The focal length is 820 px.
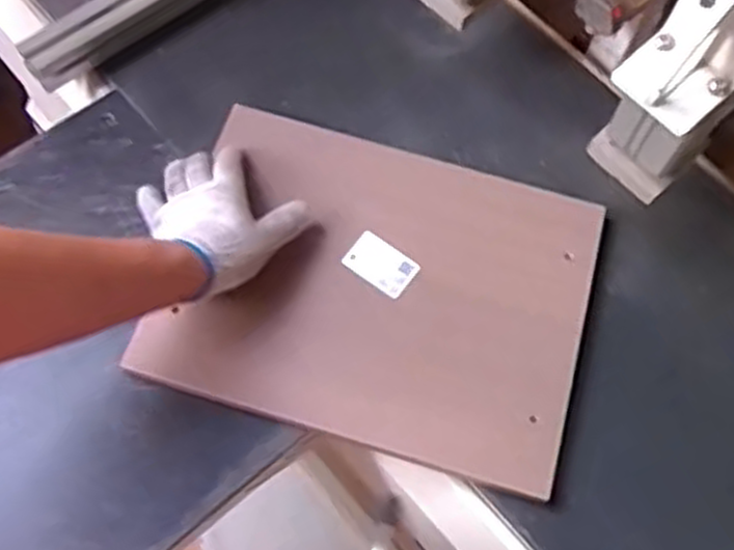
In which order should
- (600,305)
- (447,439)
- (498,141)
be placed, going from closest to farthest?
1. (447,439)
2. (600,305)
3. (498,141)

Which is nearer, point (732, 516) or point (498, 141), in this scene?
point (732, 516)

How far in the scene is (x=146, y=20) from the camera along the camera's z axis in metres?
0.84

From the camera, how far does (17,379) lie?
0.70 m

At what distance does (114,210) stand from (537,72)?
440 mm

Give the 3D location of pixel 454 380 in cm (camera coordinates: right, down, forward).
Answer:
(7.6, 9.2, 72.0)

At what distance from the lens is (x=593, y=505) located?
70.2cm

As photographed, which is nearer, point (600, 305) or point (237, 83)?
point (600, 305)

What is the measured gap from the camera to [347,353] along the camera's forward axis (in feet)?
2.38

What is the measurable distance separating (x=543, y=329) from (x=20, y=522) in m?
0.47

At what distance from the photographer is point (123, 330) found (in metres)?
0.73

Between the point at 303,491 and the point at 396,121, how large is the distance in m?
0.78

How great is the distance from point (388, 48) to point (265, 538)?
2.952 feet

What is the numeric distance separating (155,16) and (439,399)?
0.49 m

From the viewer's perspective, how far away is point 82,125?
80.7 cm

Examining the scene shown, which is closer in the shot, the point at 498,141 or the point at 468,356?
the point at 468,356

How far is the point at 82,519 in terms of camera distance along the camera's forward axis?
0.67m

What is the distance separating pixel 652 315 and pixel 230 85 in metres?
0.48

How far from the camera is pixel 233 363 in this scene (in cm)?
71.4

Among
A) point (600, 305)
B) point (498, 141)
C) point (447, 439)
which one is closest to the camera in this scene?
point (447, 439)

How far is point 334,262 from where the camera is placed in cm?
74.7

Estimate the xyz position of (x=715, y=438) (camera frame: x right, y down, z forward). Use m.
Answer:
(0.301, 0.141, 0.724)

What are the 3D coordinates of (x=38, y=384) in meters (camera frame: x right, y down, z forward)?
(-0.284, 0.095, 0.704)
